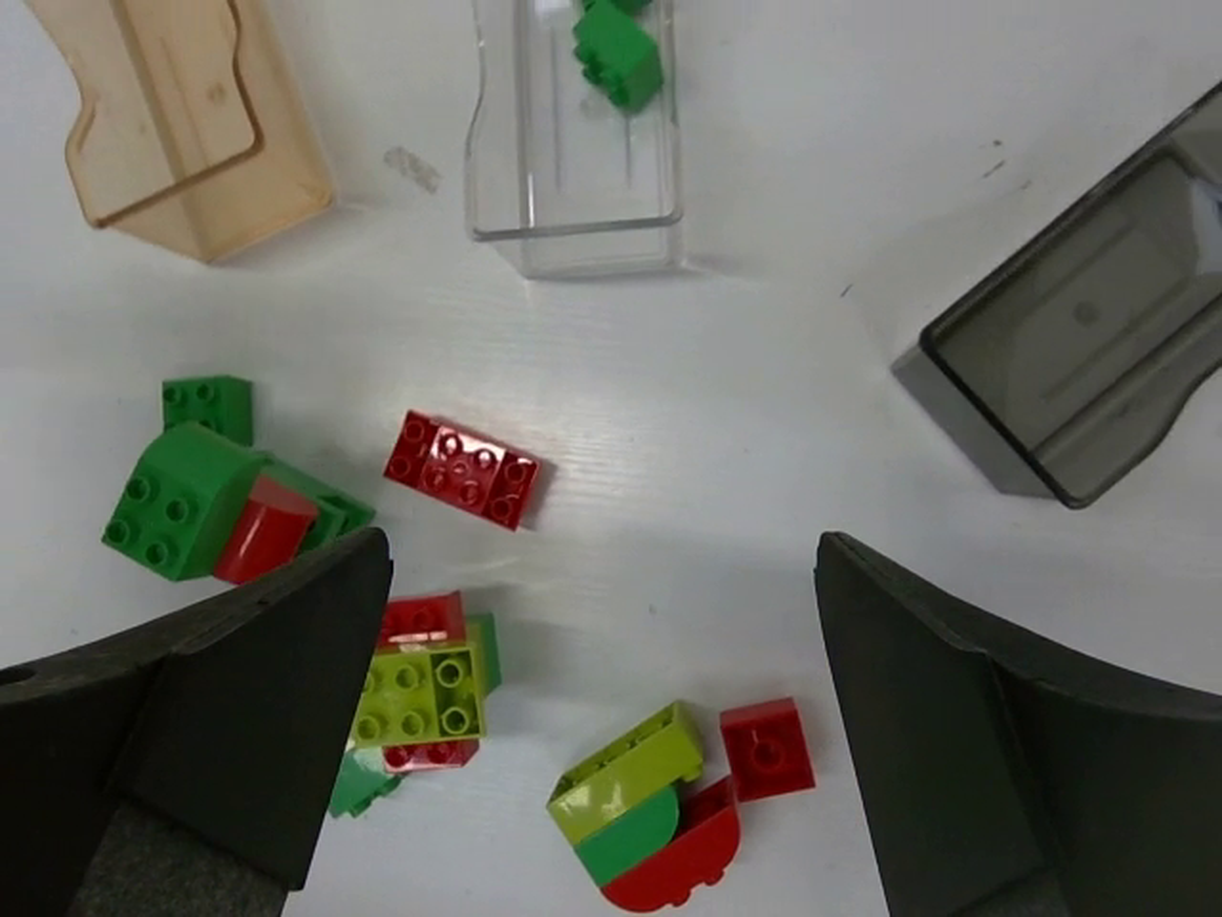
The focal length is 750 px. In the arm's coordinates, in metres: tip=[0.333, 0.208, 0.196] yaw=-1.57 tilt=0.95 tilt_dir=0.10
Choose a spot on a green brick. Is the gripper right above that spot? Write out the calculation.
Green brick: at (172, 524)
Spot straight below the gripper: (677, 526)
Error right in the picture ≈ -0.158 m
Error up in the picture ≈ 0.002 m
Picture right, in the arm's axes = (cos(yaw), sin(yaw)) = (cos(-1.57), sin(-1.57)) = (0.001, -1.000)
Picture up, in the arm's axes = (-sin(yaw), cos(yaw)) = (1.000, 0.001)
Move = error right * picture right + error up * picture up = -0.158 * (0.001, -1.000) + 0.002 * (1.000, 0.001) = (0.002, 0.158) m
Target = tip + move = (0.333, 0.208) + (0.002, 0.158) = (0.335, 0.366) m
Length of the move = sqrt(0.002^2 + 0.158^2) = 0.158 m
Lined up (within 0.02 m)? 0.158 >= 0.02, so no
